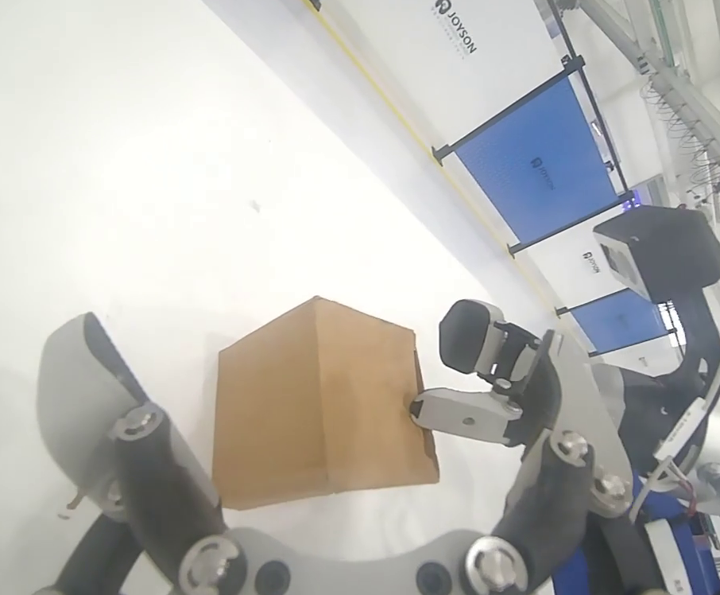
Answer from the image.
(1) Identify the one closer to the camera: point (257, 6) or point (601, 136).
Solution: Point (257, 6)
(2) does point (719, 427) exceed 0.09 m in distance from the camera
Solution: Yes
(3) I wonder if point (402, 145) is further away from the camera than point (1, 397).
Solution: Yes
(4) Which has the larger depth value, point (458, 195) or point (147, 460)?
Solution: Point (458, 195)
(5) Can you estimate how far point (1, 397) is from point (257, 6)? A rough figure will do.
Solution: 2.4 m
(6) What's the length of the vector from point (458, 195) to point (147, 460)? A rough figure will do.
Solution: 3.6 m
